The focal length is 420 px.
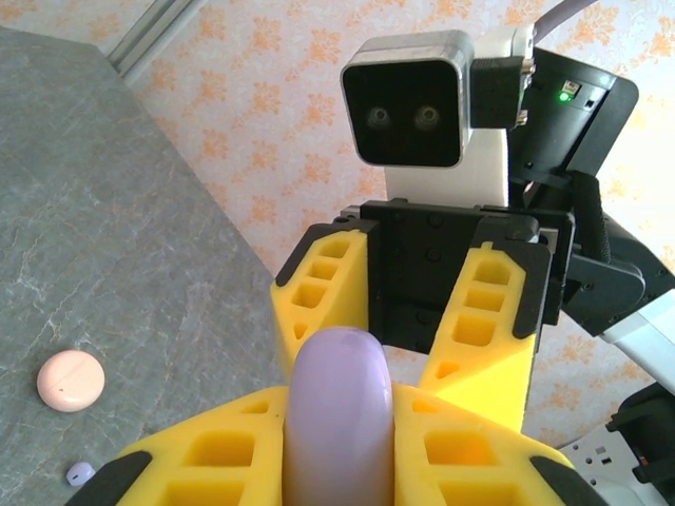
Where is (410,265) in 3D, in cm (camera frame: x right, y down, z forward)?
(3.4, 0.5, 17.8)

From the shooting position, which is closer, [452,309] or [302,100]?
[452,309]

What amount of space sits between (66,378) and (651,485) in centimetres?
48.6

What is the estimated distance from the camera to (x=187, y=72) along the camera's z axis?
0.695 meters

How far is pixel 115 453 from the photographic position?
1.134 ft

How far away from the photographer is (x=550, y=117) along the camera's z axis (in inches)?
7.81

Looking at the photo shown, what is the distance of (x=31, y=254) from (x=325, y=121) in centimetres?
44.7

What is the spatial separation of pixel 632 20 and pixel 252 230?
0.628 m

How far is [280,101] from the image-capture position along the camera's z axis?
674 millimetres

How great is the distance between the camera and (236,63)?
2.204 feet

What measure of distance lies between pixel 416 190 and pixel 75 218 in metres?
0.404

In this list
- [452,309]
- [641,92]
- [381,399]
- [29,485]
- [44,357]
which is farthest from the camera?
[641,92]

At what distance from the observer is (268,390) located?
0.084 m

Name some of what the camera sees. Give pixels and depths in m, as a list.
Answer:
- case (340,401): 0.070 m

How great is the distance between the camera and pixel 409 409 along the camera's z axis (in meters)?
0.077

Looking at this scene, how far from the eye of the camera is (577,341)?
2.259 ft

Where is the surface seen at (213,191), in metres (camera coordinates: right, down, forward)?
(-0.215, -0.113, 0.748)

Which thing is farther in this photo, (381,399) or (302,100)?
(302,100)
